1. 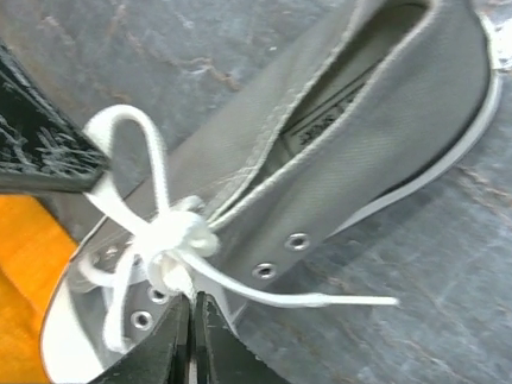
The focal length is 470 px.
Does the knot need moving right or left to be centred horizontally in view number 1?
Right.
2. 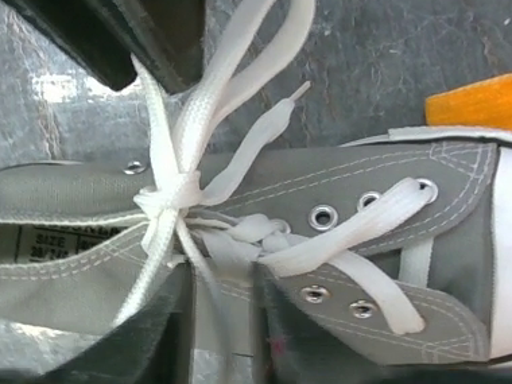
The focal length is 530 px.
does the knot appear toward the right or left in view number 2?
Left.
